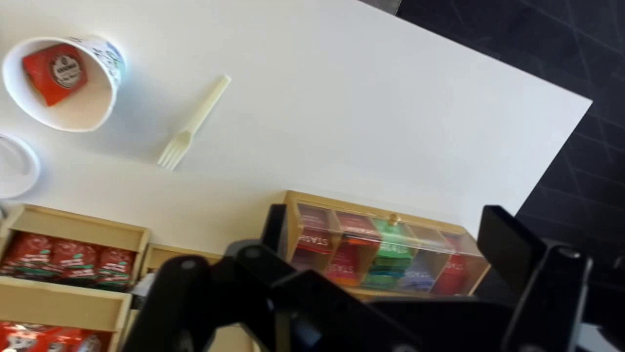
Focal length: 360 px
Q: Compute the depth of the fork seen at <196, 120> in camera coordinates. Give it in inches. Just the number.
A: 18.6
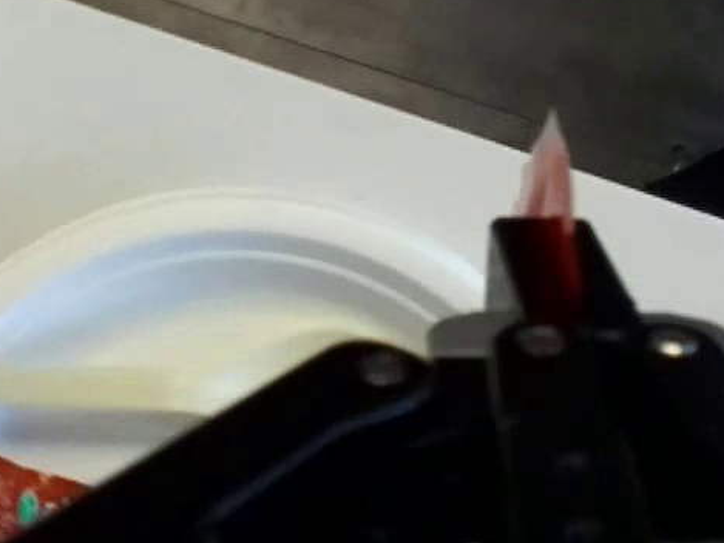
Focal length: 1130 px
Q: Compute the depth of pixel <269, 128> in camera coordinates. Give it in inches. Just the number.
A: 13.4
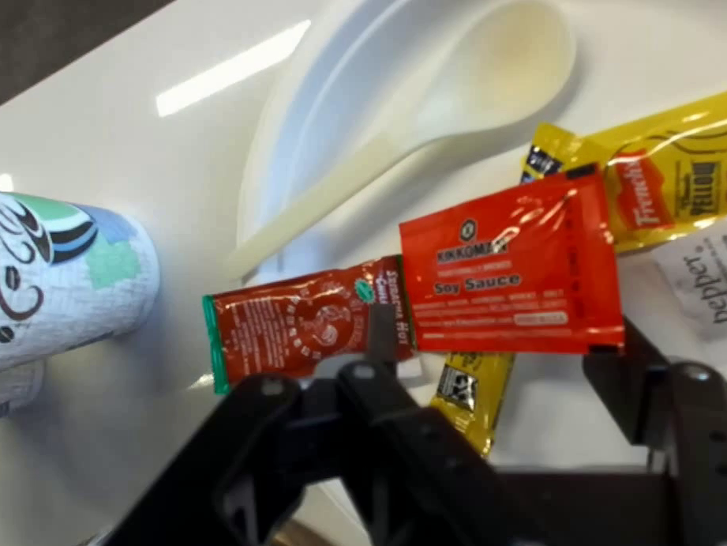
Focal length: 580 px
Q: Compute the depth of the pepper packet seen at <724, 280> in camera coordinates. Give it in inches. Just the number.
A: 6.3
